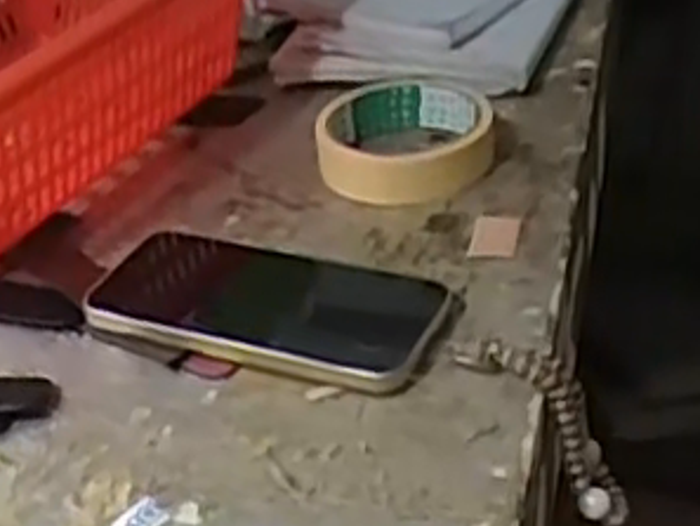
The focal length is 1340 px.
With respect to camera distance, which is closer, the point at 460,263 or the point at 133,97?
the point at 460,263

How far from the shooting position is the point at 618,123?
141.1 centimetres

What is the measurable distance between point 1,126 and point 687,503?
1.004 m

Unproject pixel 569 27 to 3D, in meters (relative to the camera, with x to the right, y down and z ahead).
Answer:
(0.136, -0.146, 0.845)

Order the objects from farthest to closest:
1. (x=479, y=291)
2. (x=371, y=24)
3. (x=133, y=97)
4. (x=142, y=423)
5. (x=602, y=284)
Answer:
(x=602, y=284)
(x=371, y=24)
(x=133, y=97)
(x=479, y=291)
(x=142, y=423)

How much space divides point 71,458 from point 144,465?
0.105ft

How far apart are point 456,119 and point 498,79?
0.039m

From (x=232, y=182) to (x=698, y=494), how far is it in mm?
881

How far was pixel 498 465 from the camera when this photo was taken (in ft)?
1.699

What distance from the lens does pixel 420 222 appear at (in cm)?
67.4

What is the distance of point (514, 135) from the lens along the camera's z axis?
0.741 m

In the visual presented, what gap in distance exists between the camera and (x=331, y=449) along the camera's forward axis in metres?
0.530

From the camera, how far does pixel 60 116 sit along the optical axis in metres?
0.663

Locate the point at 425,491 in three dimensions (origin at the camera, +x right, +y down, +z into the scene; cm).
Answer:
(2.9, 8.7, 50.8)

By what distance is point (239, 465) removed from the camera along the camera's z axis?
52.8 centimetres

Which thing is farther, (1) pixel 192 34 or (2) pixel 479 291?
(1) pixel 192 34

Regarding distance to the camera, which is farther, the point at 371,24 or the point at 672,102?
the point at 672,102

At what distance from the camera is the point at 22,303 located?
63.4cm

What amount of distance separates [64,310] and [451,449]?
7.96 inches

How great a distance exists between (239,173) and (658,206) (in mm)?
940

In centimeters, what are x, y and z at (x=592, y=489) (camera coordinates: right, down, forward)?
(10.1, 9.4, 56.2)

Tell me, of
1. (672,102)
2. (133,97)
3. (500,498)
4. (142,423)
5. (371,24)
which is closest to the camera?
(500,498)

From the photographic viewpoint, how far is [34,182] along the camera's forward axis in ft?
2.169
